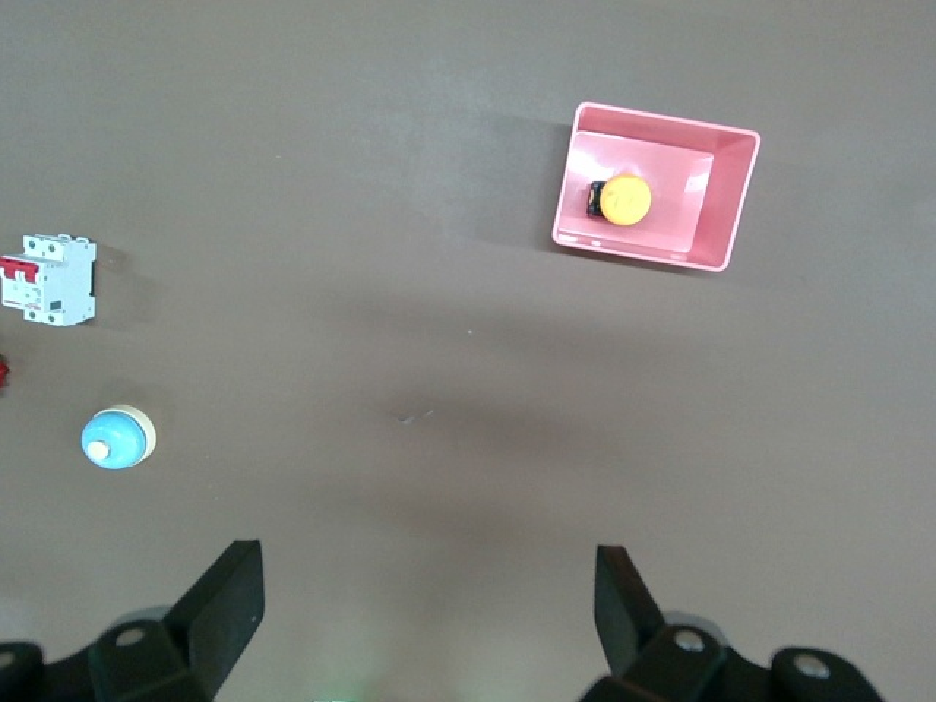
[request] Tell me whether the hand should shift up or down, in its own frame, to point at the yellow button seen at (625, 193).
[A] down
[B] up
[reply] B
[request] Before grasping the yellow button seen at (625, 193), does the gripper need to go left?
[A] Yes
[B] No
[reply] B
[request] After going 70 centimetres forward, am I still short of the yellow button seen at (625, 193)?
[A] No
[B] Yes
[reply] A
